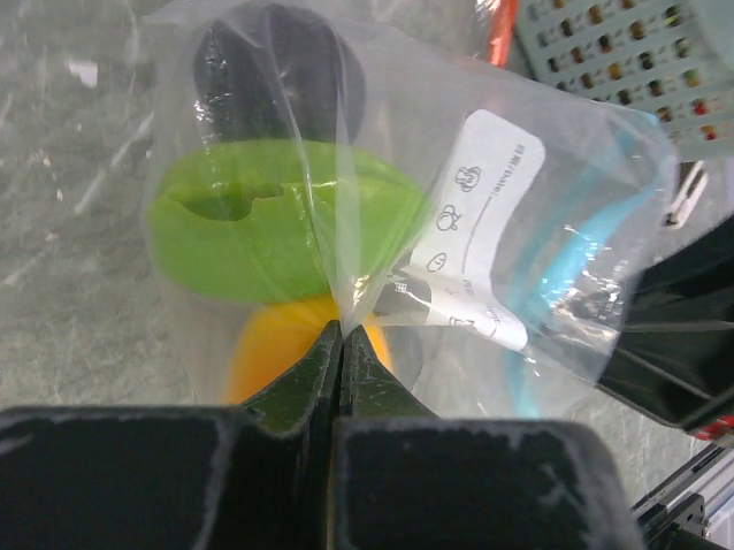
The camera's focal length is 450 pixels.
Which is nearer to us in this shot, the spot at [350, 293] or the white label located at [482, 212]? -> That's the spot at [350, 293].
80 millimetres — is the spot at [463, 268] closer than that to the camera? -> No.
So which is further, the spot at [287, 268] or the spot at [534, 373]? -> That would be the spot at [534, 373].
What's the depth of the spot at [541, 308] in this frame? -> It's 196 millimetres away.
